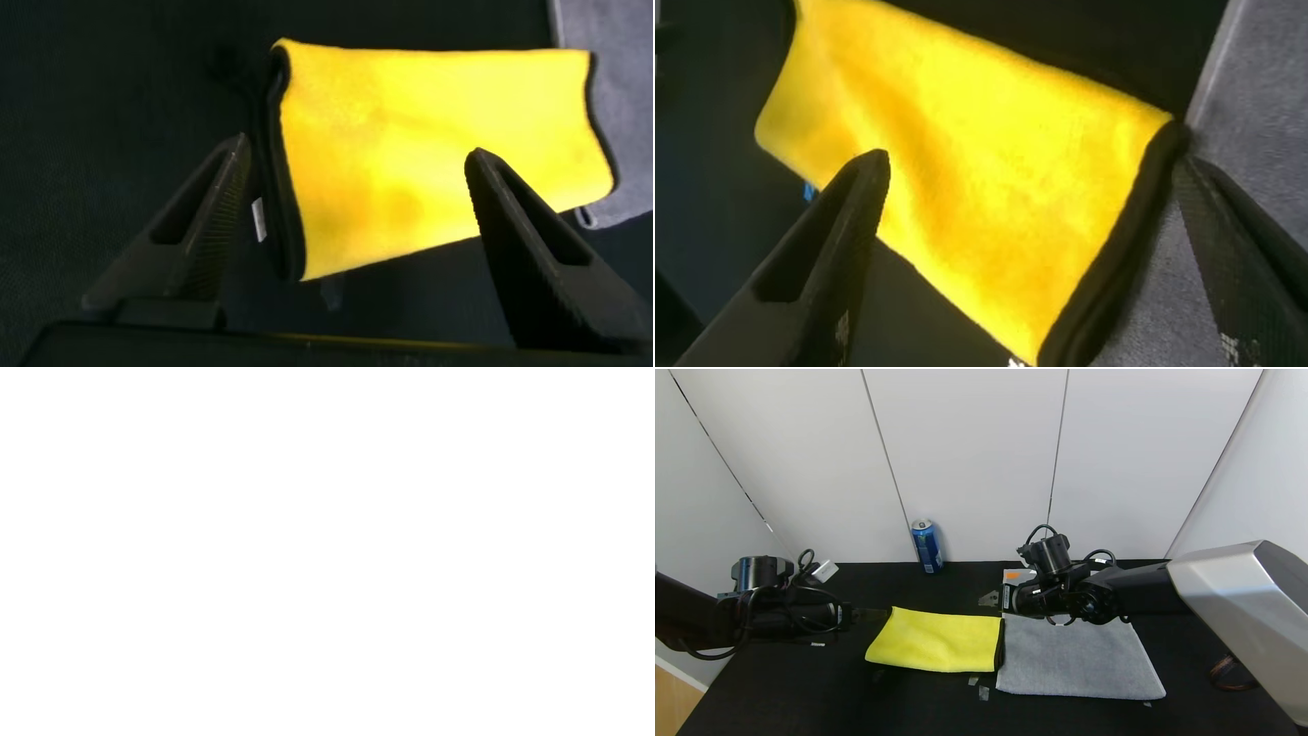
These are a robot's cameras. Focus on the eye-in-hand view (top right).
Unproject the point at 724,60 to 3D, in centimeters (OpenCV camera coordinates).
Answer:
(-25.5, -12.3, 44.9)

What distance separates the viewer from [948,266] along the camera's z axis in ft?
0.802

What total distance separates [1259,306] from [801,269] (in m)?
0.090

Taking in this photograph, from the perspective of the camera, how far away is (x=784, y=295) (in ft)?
0.269

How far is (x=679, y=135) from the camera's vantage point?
52.4 cm

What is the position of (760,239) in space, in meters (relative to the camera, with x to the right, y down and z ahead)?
(-0.207, 0.052, 0.422)

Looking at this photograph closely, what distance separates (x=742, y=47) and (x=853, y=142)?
0.699ft

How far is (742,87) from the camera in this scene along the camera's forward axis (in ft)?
1.409

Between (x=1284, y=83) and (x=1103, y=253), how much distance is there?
96 millimetres

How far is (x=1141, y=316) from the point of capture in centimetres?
20.0

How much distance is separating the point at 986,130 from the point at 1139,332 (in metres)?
0.124

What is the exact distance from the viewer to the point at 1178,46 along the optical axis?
0.192 metres

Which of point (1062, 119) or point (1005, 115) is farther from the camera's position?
point (1005, 115)

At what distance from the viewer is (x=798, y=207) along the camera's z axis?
381mm

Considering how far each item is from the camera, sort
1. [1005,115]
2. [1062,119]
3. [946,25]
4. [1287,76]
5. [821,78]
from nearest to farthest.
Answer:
[1287,76]
[1062,119]
[1005,115]
[946,25]
[821,78]

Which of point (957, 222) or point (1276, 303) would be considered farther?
point (957, 222)

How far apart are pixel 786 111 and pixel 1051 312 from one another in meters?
0.250

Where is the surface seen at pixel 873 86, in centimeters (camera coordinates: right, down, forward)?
(-6.8, -6.1, 28.4)

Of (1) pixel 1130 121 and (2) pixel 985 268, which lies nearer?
(1) pixel 1130 121

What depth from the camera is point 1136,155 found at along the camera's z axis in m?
0.181

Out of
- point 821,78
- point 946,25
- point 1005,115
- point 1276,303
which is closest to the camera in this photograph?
point 1276,303

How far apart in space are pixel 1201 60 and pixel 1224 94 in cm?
1.9

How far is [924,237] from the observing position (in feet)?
0.843
